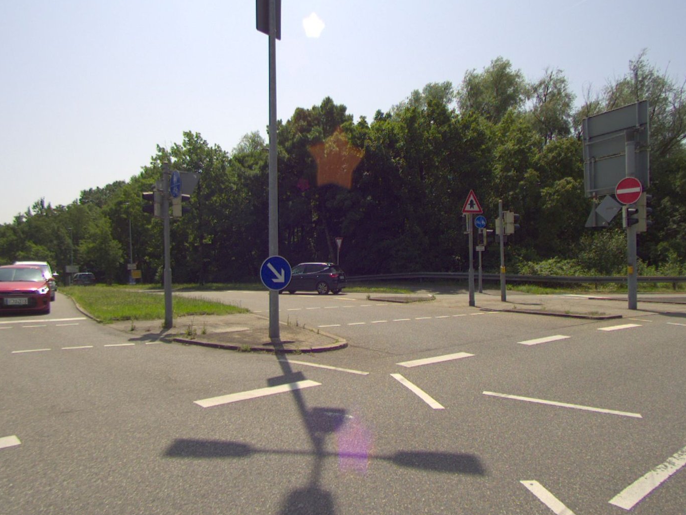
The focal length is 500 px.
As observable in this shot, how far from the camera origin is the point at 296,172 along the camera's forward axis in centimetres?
4076

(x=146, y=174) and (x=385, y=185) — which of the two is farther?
(x=146, y=174)

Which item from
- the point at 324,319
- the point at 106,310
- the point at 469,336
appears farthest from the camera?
the point at 106,310

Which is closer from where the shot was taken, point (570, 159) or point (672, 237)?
point (570, 159)

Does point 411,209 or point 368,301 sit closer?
point 368,301

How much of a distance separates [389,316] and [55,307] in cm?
1155

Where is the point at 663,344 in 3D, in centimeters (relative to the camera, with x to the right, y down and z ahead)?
(538, 141, 884)

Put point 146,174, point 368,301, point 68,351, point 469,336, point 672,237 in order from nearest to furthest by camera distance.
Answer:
point 68,351
point 469,336
point 368,301
point 672,237
point 146,174

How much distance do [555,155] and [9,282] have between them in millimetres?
30399

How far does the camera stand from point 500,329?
1035 centimetres

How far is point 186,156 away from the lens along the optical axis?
3676 centimetres

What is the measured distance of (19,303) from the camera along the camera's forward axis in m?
13.6

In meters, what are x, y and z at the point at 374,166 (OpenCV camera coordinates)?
(2.00, -5.63, 32.60)

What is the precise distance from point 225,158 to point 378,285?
1460 cm

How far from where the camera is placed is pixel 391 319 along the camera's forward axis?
1208cm

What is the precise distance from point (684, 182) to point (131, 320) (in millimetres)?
42619

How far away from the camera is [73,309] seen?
15.3 meters

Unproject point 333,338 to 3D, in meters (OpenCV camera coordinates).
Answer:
(-0.16, 1.33, 8.53)

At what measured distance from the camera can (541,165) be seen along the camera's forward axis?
32.1 m

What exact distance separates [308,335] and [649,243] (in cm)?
3963

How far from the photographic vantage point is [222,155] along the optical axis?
34399 millimetres

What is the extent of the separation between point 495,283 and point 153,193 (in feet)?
70.8

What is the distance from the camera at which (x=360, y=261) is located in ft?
115
